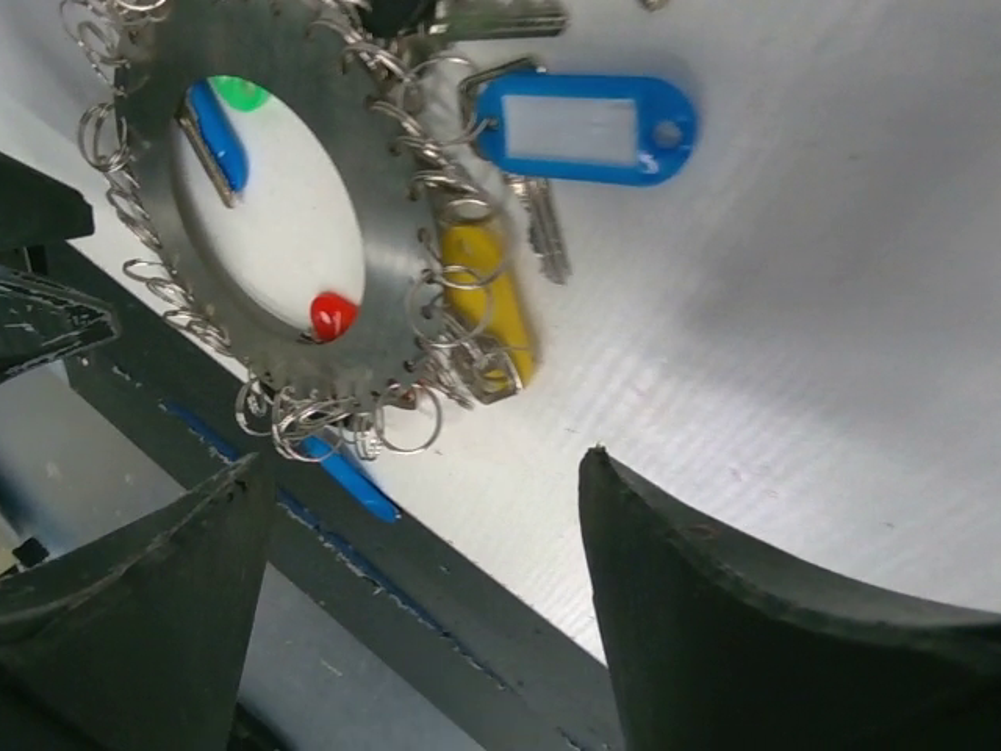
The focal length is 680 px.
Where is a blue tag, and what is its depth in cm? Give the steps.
Position in the image: (593, 129)
Endpoints: (583, 180), (588, 75)
Span in the image = √((588 - 583)² + (180 - 75)²) = 105 px
Real span ≈ 2.1 cm
Depth = focal length × real span / span in the image = 680 × 2.1 / 105 = 13.6 cm
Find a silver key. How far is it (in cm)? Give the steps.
Position in the image: (529, 186)
Endpoints: (527, 177), (563, 283)
Span in the image = √((563 - 527)² + (283 - 177)²) = 112 px
Real span ≈ 2.7 cm
Depth = focal length × real span / span in the image = 680 × 2.7 / 112 = 16.4 cm
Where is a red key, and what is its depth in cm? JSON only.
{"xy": [330, 305], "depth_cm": 22.0}
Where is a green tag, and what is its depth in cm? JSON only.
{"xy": [243, 94], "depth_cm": 19.1}
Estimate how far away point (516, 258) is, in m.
0.169
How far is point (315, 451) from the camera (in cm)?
26.4
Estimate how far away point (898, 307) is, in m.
0.124
